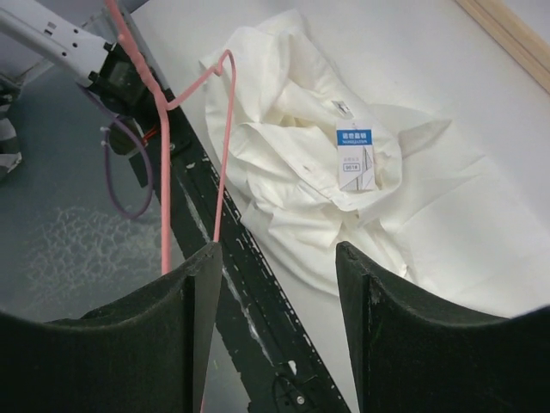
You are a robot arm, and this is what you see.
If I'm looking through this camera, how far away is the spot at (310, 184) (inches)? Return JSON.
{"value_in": 17.3}

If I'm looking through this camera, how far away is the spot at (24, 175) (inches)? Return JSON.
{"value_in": 26.0}

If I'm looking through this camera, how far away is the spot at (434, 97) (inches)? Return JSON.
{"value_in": 19.6}

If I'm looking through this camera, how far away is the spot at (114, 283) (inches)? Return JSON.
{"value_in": 22.0}

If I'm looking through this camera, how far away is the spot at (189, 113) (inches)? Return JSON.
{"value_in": 23.6}

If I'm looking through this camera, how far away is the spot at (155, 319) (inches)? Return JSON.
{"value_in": 2.8}

